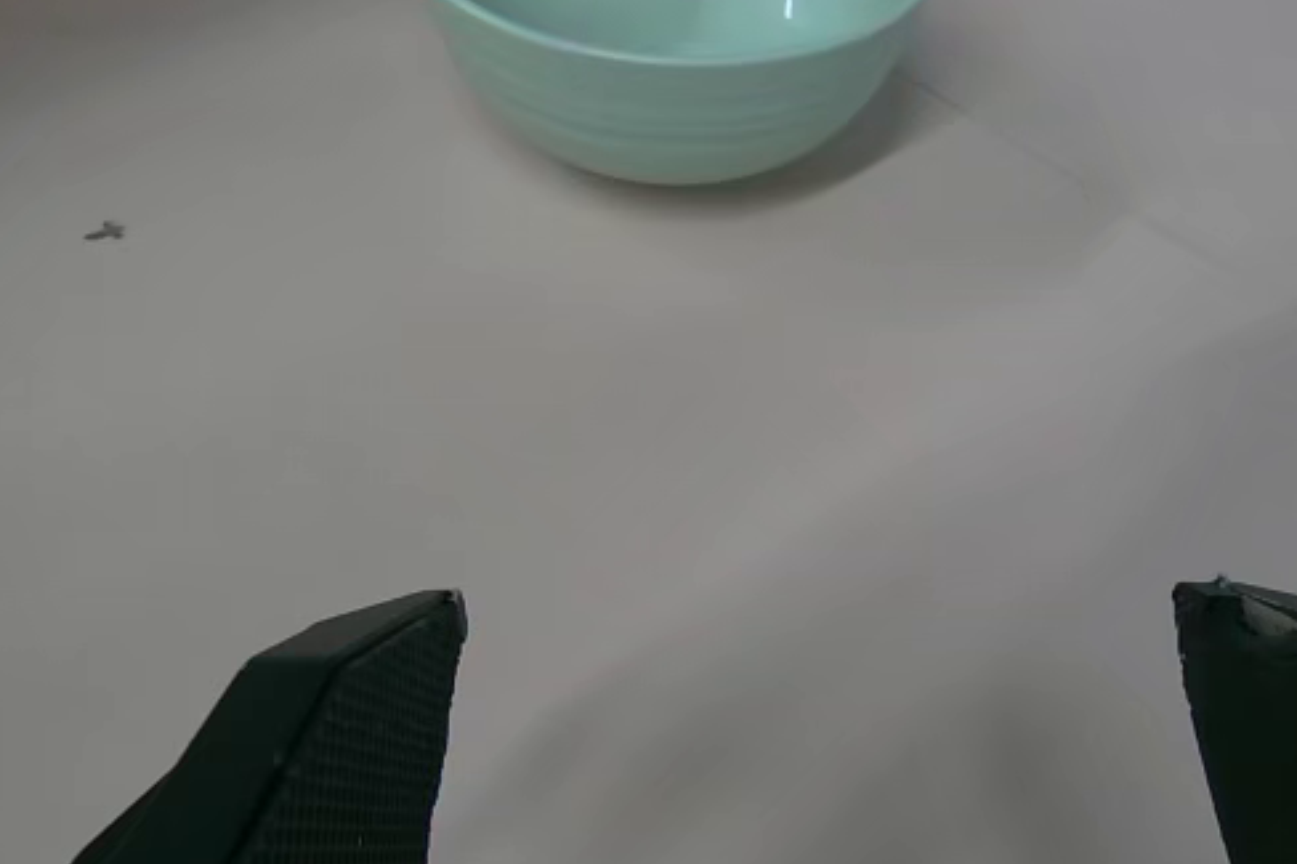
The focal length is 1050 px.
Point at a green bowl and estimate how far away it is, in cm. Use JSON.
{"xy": [668, 9], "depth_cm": 29.5}
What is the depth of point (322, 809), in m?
0.070
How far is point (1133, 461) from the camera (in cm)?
24.1
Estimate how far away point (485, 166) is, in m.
0.278
